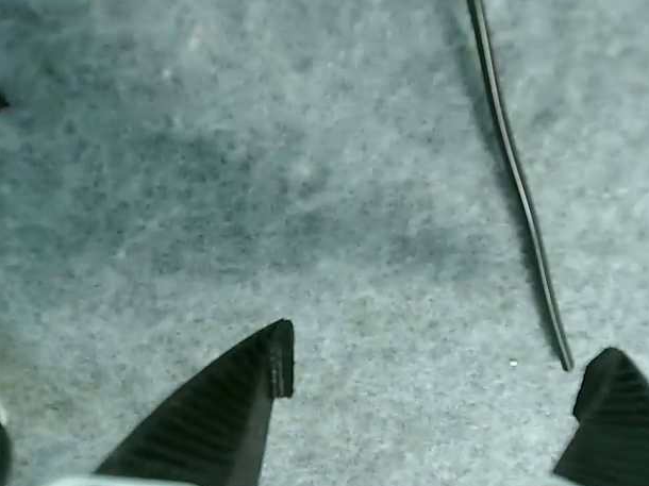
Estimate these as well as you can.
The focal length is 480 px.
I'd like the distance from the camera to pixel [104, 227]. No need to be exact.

The camera is 13 cm from pixel [104, 227].

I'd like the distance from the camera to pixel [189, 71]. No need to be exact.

The camera is 12 cm from pixel [189, 71].

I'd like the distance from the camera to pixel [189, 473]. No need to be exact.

The camera is 8 cm from pixel [189, 473].

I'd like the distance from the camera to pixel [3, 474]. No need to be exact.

The camera is 16 cm from pixel [3, 474].

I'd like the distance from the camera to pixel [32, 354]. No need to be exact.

The camera is 14 cm from pixel [32, 354].

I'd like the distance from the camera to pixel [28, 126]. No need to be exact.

The camera is 12 cm from pixel [28, 126].

